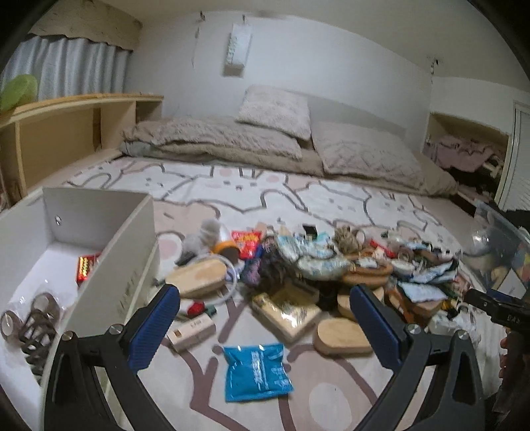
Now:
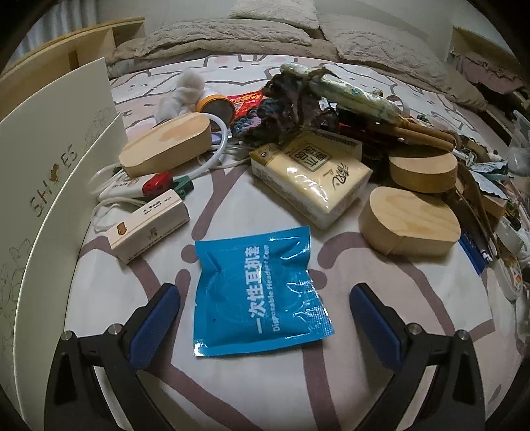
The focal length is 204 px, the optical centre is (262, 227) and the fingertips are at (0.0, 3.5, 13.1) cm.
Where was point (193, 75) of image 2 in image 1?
[213, 222]
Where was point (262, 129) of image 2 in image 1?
[260, 283]
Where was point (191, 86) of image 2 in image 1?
[210, 230]
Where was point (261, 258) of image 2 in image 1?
[259, 357]
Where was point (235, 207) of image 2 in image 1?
[242, 328]
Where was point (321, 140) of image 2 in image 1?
[294, 291]
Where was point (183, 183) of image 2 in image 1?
[211, 309]
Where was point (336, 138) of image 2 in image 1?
[303, 288]
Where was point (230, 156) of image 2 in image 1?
[237, 292]
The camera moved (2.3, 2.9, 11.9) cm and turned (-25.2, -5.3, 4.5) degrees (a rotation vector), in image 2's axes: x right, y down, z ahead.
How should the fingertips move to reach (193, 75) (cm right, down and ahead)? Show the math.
Match in image 1: (213, 222)
Lens distortion: too large to triangulate
Estimated depth ≈ 17.2 cm
Right of the camera ≈ -7.8 cm
Down from the camera ≈ -17.1 cm
From the fingertips = (right, down, depth) − fingertips = (-7.8, -17.1, 17.2) − (0.0, 3.5, 13.1) = (-7.8, -20.6, 4.1) cm
Between the fingers? no
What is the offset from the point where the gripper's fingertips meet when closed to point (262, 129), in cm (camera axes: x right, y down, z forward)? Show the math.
Match in image 1: (260, 283)
Lens distortion: too large to triangulate
Estimated depth ≈ 14.0 cm
Right of the camera ≈ 0.0 cm
Down from the camera ≈ -7.3 cm
From the fingertips = (right, down, depth) − fingertips = (0.0, -7.3, 14.0) − (0.0, 3.5, 13.1) = (0.0, -10.8, 0.9) cm
Between the fingers? no
